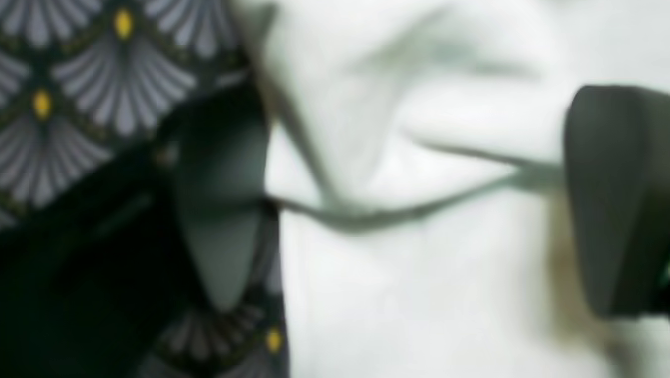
The distance between the lens and the spot at pixel (407, 171) is 4 in.
Of the spot at pixel (85, 345) and the spot at pixel (537, 266), nearest the camera position is the spot at pixel (85, 345).
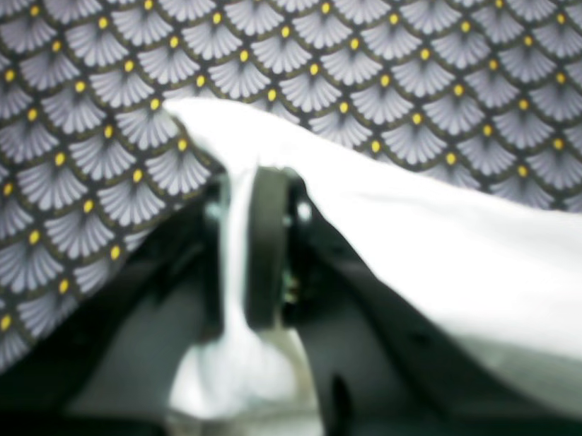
The distance between the lens and the spot at pixel (368, 396) is 3 in.
Of the spot at pixel (531, 96) and the spot at pixel (360, 268), nearest the camera position is the spot at pixel (360, 268).
